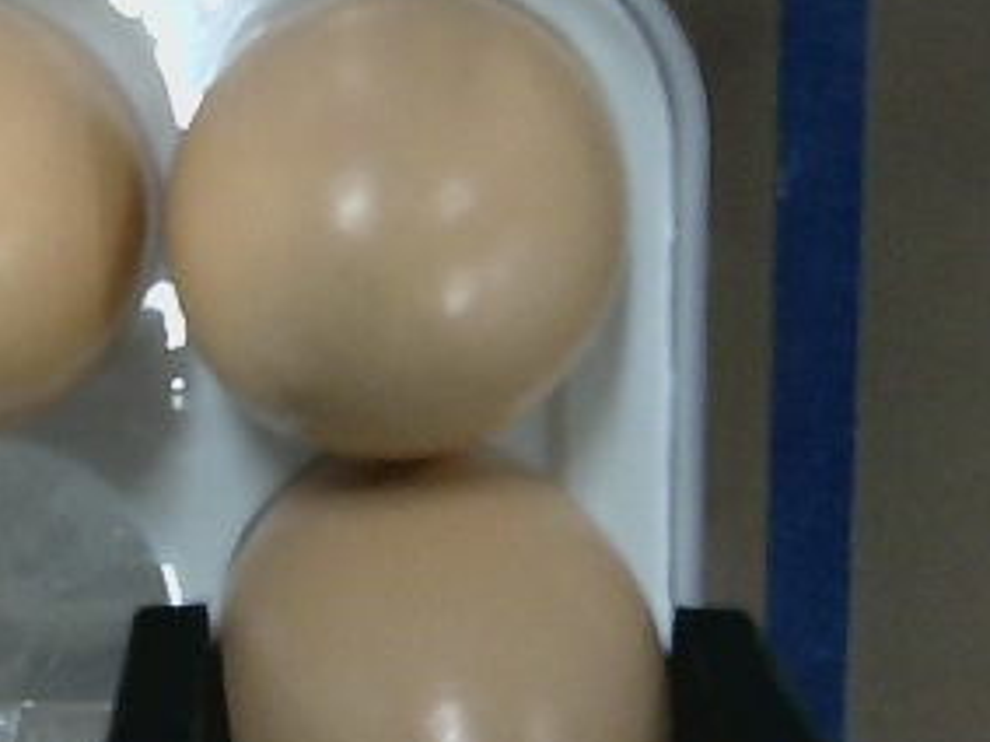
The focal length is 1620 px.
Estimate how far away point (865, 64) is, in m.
0.183
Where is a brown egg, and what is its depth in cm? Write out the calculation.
Pixel: (449, 694)
Edges: (232, 738), (665, 702)
Span in the image = sqrt((665 - 232)**2 + (738 - 702)**2) = 434 px
True span ~ 3.9 cm
Depth = focal length * true span / span in the image = 1620 * 3.9 / 434 = 14.6 cm
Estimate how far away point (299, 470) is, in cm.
16.2
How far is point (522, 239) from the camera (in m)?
0.133
